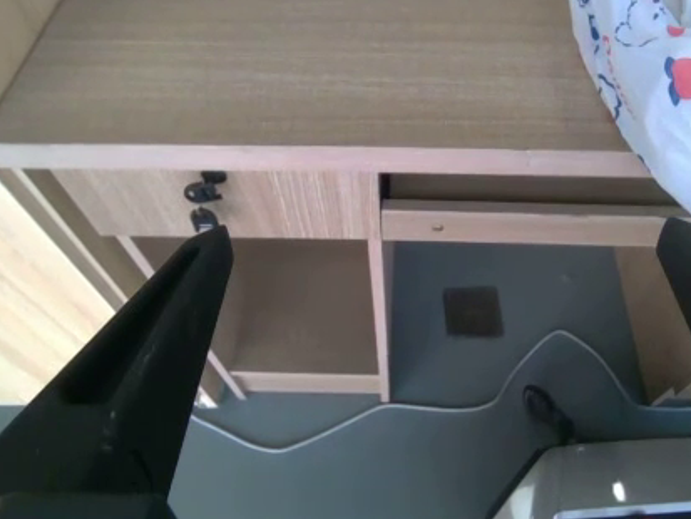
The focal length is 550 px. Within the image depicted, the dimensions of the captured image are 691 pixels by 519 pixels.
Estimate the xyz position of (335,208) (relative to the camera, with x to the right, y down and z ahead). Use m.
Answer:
(-0.008, -0.047, 0.528)

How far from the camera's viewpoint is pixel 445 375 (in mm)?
1057

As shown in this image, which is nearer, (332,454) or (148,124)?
(148,124)

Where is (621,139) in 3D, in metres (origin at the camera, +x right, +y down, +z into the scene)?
(0.225, -0.097, 0.431)

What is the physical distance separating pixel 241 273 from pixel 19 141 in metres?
0.643

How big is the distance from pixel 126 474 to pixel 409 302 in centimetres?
107.9

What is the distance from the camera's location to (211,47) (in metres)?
0.518

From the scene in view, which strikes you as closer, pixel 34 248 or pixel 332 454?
pixel 34 248

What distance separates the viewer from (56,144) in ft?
1.506

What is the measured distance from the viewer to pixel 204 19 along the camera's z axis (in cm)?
54.3

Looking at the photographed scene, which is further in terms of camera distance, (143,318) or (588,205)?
(588,205)

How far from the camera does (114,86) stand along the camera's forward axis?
19.46 inches

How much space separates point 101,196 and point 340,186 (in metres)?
0.227

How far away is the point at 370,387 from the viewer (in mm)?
1022

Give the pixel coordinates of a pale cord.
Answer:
(343, 424)

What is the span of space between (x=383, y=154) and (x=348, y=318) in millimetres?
607

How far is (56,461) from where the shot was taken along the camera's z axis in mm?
76

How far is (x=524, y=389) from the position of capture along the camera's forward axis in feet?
3.374
